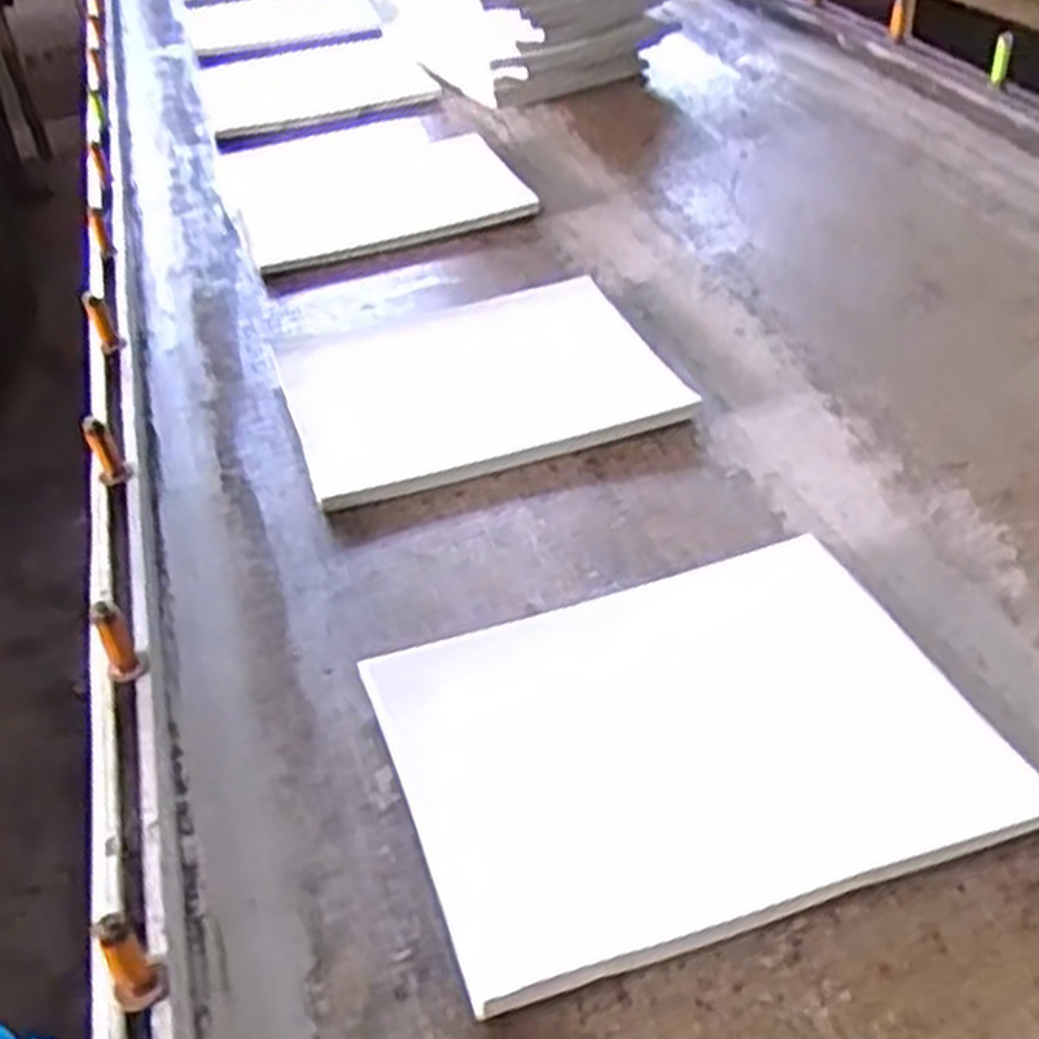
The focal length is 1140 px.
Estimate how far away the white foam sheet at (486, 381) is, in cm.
83.7
